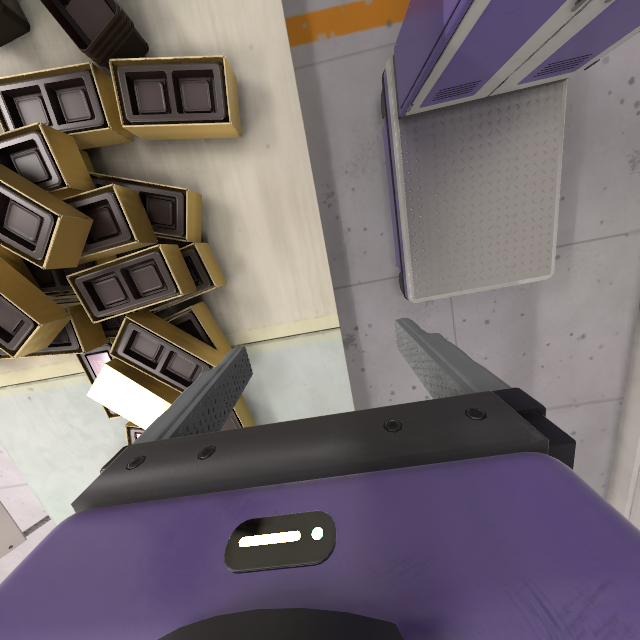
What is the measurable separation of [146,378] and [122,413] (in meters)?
0.056

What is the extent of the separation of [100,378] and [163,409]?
8.6 cm

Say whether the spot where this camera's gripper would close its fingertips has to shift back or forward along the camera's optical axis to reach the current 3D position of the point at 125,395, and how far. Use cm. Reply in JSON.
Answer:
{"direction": "forward", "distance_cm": 13.8}

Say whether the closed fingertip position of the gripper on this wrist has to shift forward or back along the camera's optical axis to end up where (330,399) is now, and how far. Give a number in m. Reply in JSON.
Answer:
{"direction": "forward", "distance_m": 0.212}

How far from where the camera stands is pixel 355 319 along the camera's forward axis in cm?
113.7

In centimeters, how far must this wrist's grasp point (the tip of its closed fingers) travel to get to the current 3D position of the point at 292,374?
21.5

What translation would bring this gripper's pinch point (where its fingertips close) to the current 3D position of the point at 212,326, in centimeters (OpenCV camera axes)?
(-15.3, -1.1, 16.5)

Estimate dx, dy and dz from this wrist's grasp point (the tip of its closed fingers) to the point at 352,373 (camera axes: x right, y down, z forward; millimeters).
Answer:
(158, 242, 1029)

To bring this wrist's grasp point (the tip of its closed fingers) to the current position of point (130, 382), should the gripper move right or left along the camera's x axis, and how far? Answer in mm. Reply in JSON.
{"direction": "left", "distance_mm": 243}

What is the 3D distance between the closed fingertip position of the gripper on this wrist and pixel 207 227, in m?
0.251

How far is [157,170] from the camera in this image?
0.309 m

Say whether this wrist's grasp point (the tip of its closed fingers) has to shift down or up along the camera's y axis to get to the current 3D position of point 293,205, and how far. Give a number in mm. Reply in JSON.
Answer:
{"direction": "up", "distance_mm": 167}

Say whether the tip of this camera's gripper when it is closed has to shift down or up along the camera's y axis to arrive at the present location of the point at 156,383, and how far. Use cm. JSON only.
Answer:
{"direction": "down", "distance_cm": 6.5}

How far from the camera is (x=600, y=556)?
0.108 ft

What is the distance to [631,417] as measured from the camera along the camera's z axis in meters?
1.204

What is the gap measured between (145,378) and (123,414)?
57mm

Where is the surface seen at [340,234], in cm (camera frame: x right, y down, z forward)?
(8.6, -35.7, 103.5)

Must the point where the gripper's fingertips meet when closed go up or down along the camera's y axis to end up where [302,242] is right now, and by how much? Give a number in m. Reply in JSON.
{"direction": "up", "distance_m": 0.124}

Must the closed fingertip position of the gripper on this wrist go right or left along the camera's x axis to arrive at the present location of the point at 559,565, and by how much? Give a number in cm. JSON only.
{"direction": "right", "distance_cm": 3.1}

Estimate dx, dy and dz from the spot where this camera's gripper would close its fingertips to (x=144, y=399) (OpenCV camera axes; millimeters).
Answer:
(-230, 83, 139)
